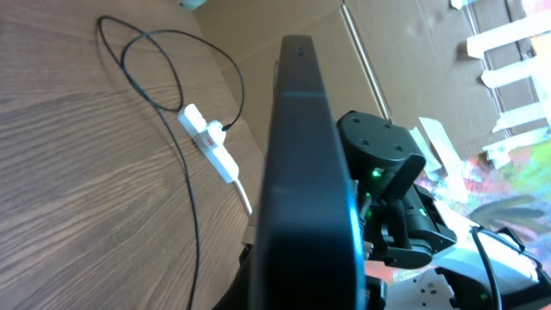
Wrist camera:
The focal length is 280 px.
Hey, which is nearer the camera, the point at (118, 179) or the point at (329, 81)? point at (118, 179)
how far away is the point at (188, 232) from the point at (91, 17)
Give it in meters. 0.407
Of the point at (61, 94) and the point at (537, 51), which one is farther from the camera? point at (537, 51)
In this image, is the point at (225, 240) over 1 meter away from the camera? No
